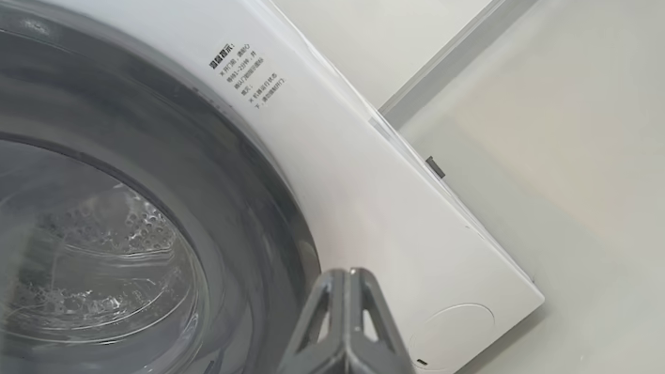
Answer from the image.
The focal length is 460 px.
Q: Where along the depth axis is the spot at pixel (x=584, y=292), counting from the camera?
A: 0.484 meters
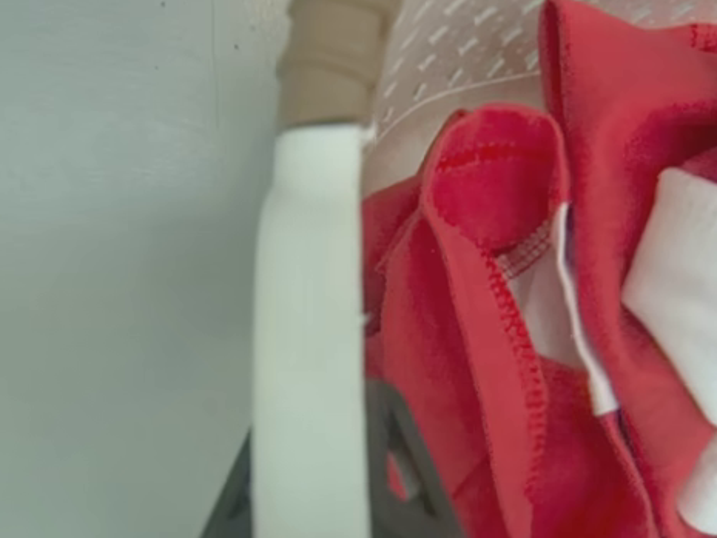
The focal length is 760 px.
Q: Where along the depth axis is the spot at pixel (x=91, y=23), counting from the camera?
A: 0.295 meters
